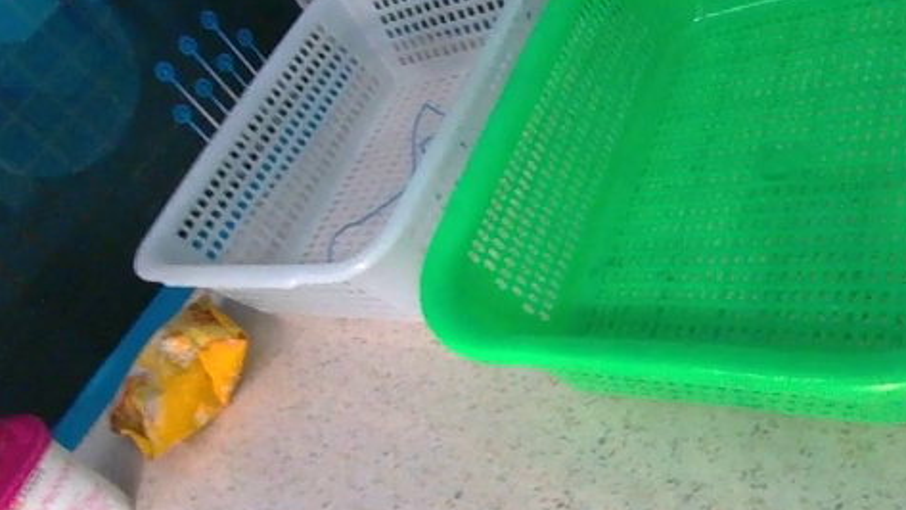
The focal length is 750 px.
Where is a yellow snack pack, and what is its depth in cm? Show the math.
Position in the image: (188, 380)
Endpoints: (128, 434), (236, 325)
Apparent size = sqrt((236 - 128)**2 + (434 - 325)**2) = 153 px
Physical size ~ 11.6 cm
Depth = focal length * physical size / apparent size = 750 * 11.6 / 153 = 56.9 cm
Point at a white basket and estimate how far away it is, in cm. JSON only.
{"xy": [322, 156], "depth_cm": 67.1}
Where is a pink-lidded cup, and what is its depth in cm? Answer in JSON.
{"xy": [16, 501], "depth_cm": 47.9}
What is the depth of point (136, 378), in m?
0.585
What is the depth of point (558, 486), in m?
0.383
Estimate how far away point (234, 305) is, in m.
0.653
